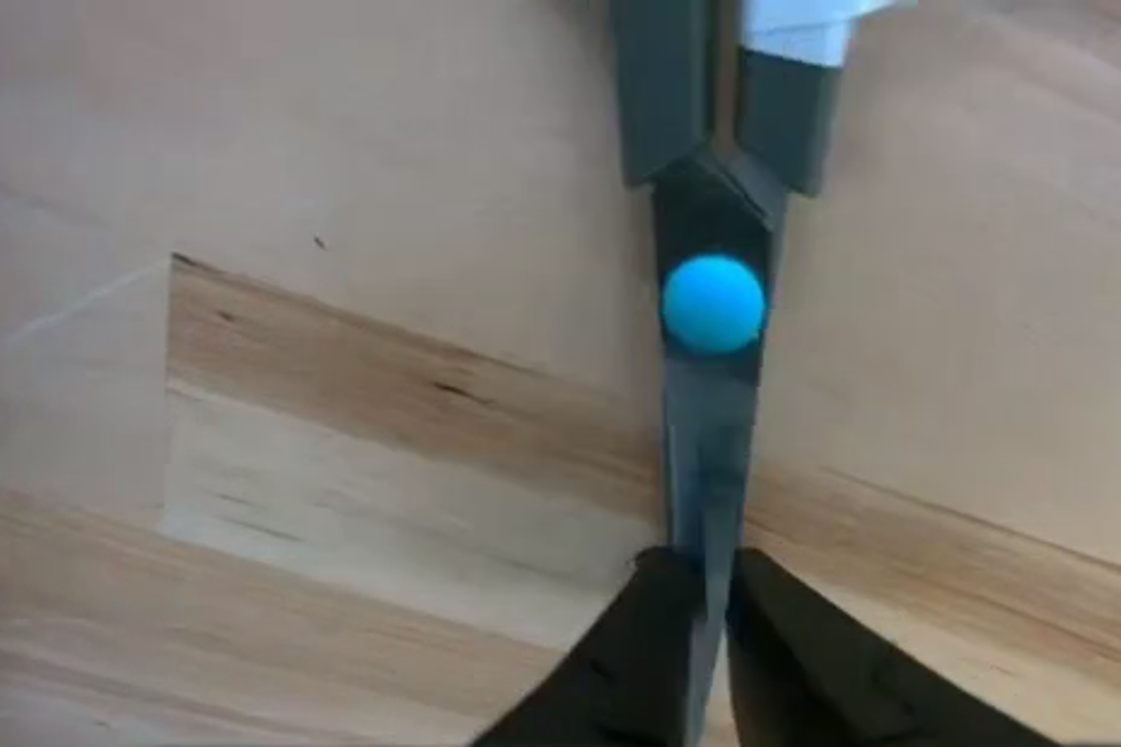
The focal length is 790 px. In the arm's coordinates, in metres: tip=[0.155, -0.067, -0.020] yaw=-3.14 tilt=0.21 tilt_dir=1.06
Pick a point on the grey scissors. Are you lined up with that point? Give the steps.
Grey scissors: at (699, 363)
Where the gripper would land: (707, 572)
Error right in the image: about -0.003 m
Error up in the image: about 0.033 m
Image right, in the arm's axes = (cos(yaw), sin(yaw)) = (cos(-3.14), sin(-3.14)) = (-1.000, -0.002)
Image up, in the arm's axes = (-sin(yaw), cos(yaw)) = (0.002, -1.000)
Move = error right * image right + error up * image up = -0.003 * (-1.000, -0.002) + 0.033 * (0.002, -1.000) = (0.003, -0.033) m
New position = tip + move = (0.155, -0.067) + (0.003, -0.033) = (0.158, -0.100) m
Distance to move = sqrt(0.003^2 + (-0.033)^2) = 0.033 m
Lined up (within 0.02 m)? 0.033 >= 0.02, so no
